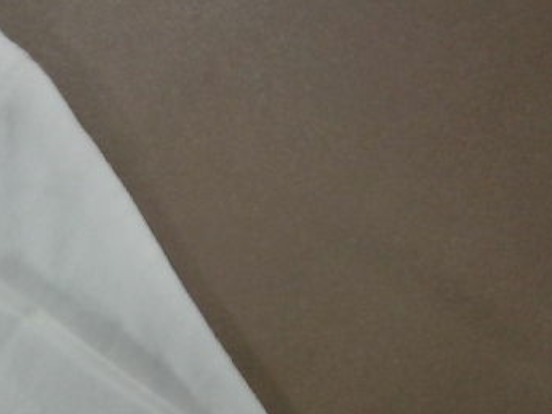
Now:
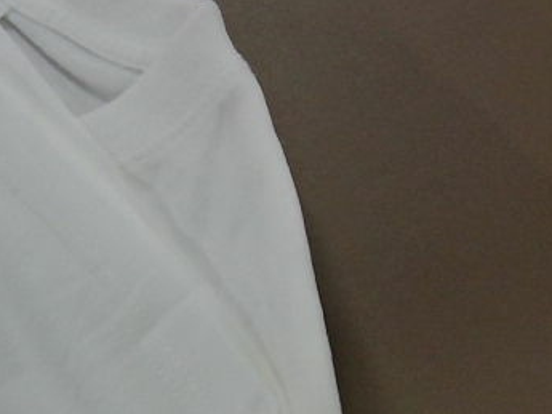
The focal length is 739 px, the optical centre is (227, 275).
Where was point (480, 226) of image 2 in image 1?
out of view
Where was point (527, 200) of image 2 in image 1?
out of view
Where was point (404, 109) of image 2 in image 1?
out of view
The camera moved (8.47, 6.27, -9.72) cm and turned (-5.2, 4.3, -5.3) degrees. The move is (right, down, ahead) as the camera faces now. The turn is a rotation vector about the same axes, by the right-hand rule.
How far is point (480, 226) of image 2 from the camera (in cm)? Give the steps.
In image 1: out of view, so can't triangulate
Depth by eye ≈ 23.5 cm
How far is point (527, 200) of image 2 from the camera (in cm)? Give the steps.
In image 1: out of view, so can't triangulate
Depth by eye ≈ 23.5 cm
